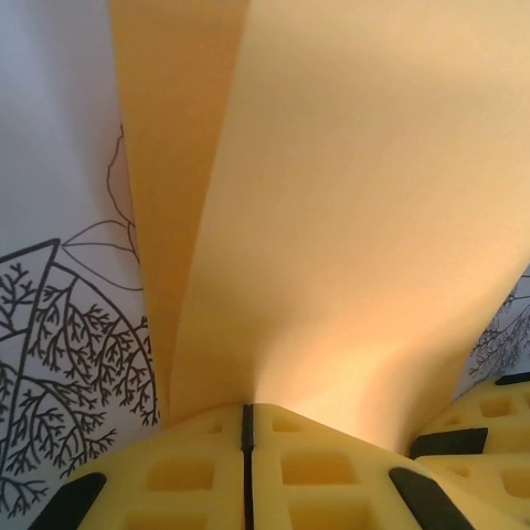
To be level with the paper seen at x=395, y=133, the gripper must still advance 1 in.
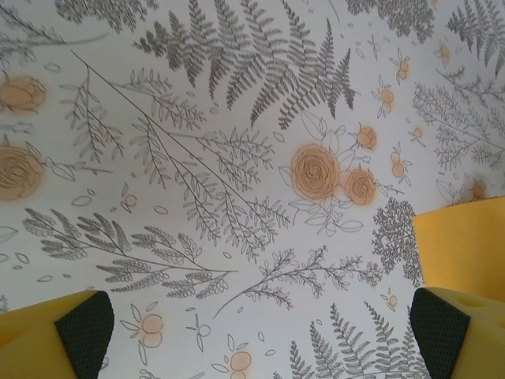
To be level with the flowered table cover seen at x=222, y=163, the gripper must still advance 4 in.
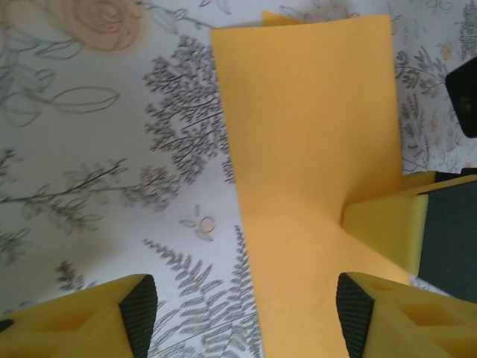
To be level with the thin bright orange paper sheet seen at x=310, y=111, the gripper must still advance 3 in.
